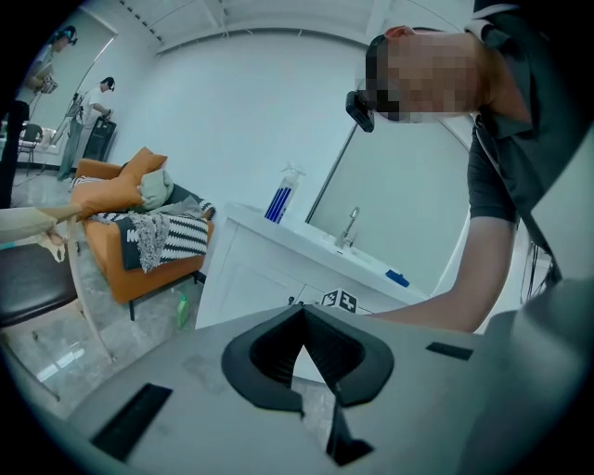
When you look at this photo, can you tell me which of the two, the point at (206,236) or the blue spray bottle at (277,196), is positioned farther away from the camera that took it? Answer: The point at (206,236)
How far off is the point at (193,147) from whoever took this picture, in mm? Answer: ~883 millimetres
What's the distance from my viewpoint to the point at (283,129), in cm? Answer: ~83.2 centimetres
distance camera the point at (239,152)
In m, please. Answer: ~0.870 metres
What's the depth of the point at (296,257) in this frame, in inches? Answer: ~17.3 inches
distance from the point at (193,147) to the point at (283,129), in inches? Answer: ~30.4 inches
